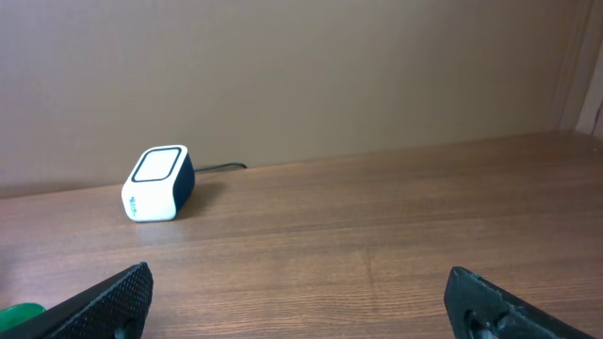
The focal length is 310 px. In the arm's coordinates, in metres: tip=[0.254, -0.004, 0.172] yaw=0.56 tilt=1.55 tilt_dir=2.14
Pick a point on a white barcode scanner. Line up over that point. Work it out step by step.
White barcode scanner: pixel (160, 183)
Where the gripper would land: below the picture
Gap right in the picture ≈ -0.240 m
Gap up in the picture ≈ 0.352 m
Picture right, in the arm's axes = (cos(yaw), sin(yaw)) = (cos(0.56), sin(0.56)) = (0.847, 0.531)
Picture up, in the arm's axes = (-sin(yaw), cos(yaw)) = (-0.531, 0.847)
Move = gap right · picture right + gap up · picture up = -0.240 · (0.847, 0.531) + 0.352 · (-0.531, 0.847) = (-0.390, 0.171) m
Target = tip + move = (0.254, -0.004) + (-0.390, 0.171) = (-0.136, 0.167) m
Distance to move = √((-0.390)² + 0.171²) = 0.426 m
Lined up already (within 0.02 m)? 0.426 ≥ 0.02, so no
